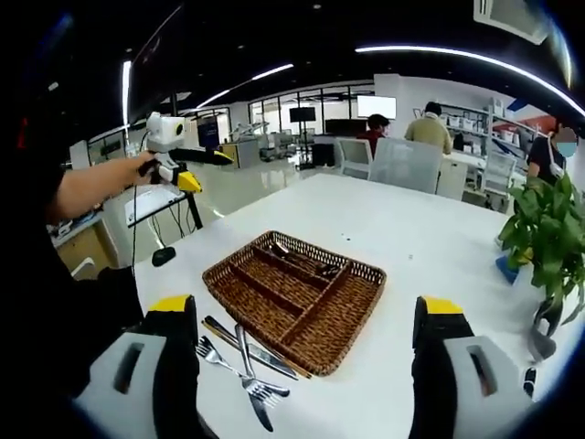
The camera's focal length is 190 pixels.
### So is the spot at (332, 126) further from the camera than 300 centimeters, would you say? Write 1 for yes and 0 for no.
1

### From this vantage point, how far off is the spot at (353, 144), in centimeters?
211 centimeters

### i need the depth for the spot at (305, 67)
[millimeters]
4259 millimeters

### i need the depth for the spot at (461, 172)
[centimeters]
198 centimeters

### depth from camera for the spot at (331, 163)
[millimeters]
4748 millimeters

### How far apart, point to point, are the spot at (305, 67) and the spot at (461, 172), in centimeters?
468 centimeters

